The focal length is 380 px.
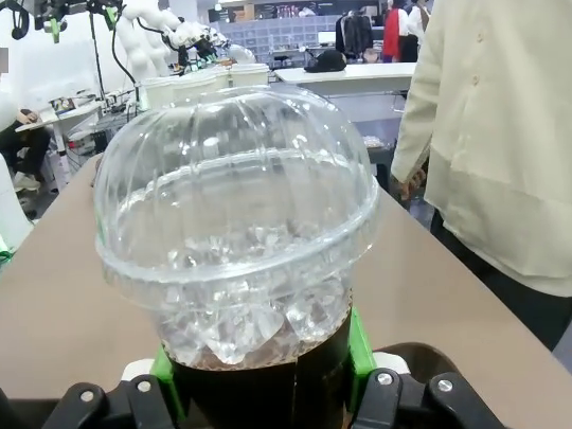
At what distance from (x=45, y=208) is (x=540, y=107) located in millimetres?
3477

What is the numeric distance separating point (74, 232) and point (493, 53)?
640mm

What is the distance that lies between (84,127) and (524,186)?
286.4 cm

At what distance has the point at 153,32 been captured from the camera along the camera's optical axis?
2.314m

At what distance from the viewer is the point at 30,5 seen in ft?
1.588

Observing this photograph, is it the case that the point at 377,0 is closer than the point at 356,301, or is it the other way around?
the point at 356,301

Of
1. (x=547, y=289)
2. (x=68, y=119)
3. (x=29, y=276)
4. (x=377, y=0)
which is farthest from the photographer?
(x=377, y=0)

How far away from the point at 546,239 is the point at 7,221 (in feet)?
3.477

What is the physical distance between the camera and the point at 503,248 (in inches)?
16.69

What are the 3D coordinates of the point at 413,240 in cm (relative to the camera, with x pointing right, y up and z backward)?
(15.1, -3.2, -43.7)

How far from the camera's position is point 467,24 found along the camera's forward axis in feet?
1.331

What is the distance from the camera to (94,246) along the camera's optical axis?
0.504 metres

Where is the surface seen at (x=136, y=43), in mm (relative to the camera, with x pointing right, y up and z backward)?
(-978, 1092, -2181)

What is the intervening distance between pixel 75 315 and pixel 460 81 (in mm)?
540

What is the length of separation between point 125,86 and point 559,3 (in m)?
2.832

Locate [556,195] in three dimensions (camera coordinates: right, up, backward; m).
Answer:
(0.293, 0.020, -0.343)

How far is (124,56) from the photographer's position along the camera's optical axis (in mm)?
2208

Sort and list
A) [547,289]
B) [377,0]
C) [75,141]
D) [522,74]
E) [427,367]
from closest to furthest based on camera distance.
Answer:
[427,367] → [522,74] → [547,289] → [75,141] → [377,0]

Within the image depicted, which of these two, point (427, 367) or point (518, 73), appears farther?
point (518, 73)

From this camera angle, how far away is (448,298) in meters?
0.340

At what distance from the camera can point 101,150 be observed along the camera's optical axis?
2.388 meters

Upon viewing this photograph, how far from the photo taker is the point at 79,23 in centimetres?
221.3

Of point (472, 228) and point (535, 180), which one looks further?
point (472, 228)
